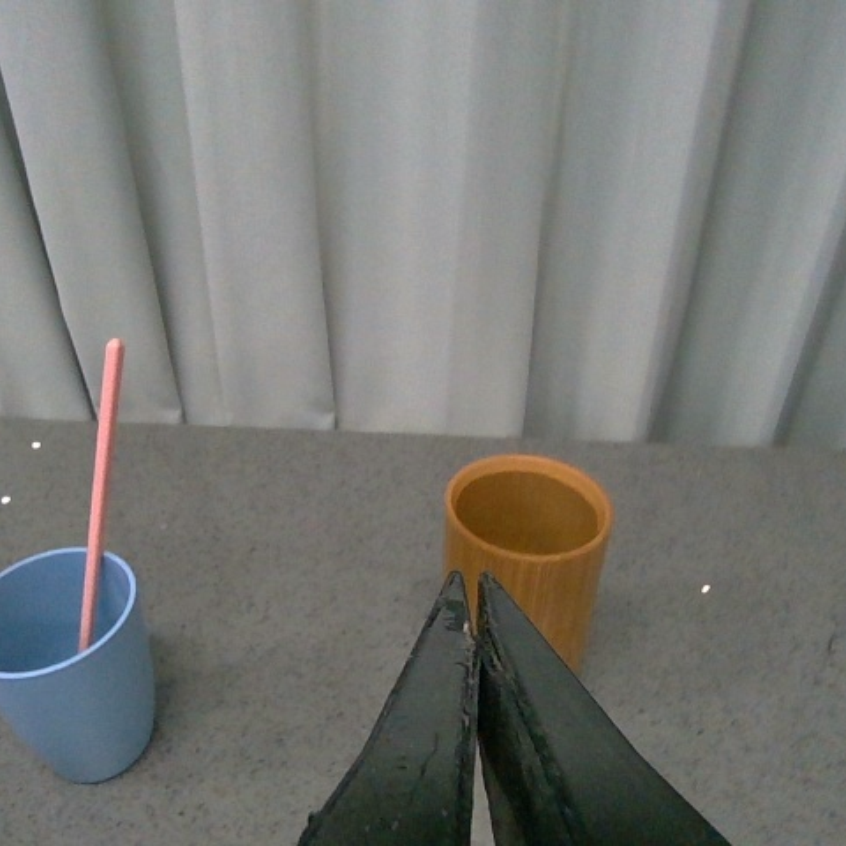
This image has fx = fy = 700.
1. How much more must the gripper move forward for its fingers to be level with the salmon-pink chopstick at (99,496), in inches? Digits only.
6.5
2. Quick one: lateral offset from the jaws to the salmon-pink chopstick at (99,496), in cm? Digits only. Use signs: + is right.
-13.2
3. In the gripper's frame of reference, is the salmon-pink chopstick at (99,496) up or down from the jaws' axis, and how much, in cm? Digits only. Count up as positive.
-10.0
